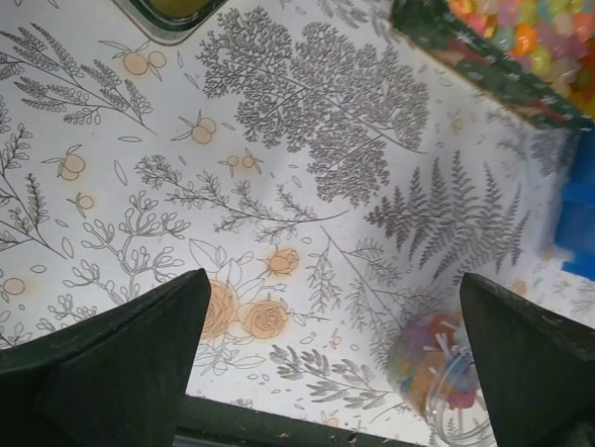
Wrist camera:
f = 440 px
> Which way is the jar at x=431, y=373 from the fingertips, left or right, and how far, in cm?
Right by 6.6 centimetres
> How much further along its pointing direction must the tool tip go to reach the level of the jar at x=431, y=373, in cm?
3.1 centimetres
